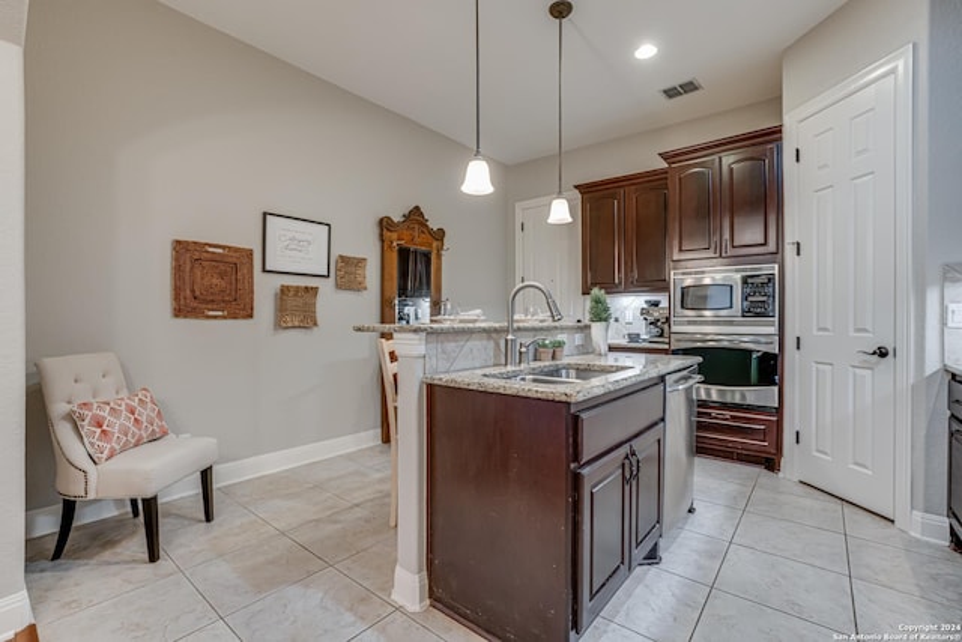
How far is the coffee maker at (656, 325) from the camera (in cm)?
444.9
